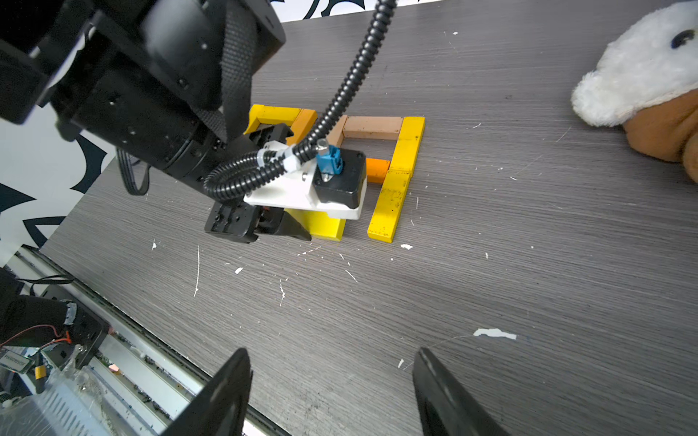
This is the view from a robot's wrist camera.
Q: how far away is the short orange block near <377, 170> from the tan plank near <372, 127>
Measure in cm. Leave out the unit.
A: 7.2
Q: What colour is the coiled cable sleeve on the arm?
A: Black
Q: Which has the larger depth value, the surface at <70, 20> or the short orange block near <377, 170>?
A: short orange block near <377, 170>
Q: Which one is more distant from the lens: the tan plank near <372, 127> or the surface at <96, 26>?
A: tan plank near <372, 127>
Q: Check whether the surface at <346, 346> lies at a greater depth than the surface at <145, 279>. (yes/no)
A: No.
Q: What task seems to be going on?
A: Arranging blocks on a table
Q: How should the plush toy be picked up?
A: Grip its soft body gently and lift it slowly.
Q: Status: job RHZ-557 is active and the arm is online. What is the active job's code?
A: The active job's code is RHZ-557.
